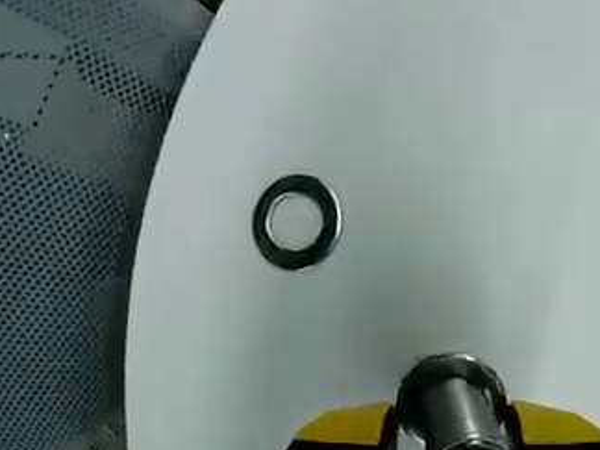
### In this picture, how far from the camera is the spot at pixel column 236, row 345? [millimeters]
About 160 millimeters from the camera.

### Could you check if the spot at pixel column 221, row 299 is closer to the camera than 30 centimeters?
yes

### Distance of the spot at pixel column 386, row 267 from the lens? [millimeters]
Approximately 146 millimeters.

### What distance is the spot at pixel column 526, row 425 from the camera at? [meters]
That's 0.08 meters.

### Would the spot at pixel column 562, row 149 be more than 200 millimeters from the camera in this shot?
no

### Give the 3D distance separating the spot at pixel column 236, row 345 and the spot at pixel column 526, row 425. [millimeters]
Close to 117 millimeters.

